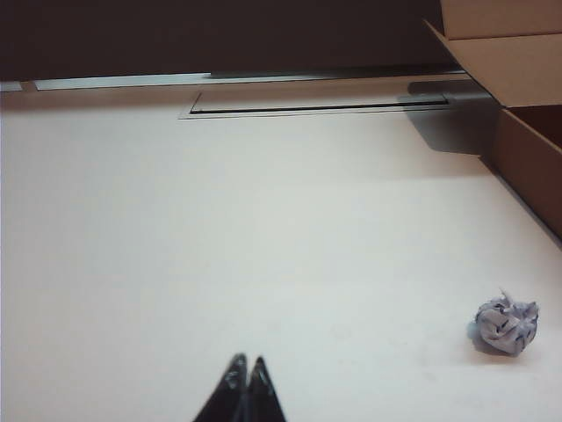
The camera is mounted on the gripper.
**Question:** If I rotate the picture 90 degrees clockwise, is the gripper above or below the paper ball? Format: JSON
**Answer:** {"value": "above"}

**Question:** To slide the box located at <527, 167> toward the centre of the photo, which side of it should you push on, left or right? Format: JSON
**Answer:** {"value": "right"}

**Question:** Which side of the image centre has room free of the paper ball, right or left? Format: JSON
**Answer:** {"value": "left"}

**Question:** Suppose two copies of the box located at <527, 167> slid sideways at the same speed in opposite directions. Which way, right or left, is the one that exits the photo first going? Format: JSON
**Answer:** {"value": "right"}

